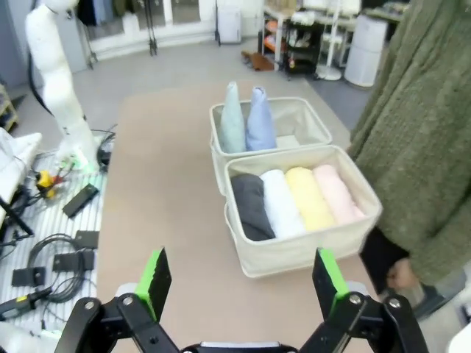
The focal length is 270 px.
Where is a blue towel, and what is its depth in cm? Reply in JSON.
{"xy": [260, 137], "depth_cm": 68.0}
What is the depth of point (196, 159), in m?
0.77
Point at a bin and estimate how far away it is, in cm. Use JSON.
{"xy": [275, 255], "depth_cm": 47.2}
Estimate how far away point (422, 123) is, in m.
0.42
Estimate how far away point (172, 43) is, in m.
3.88
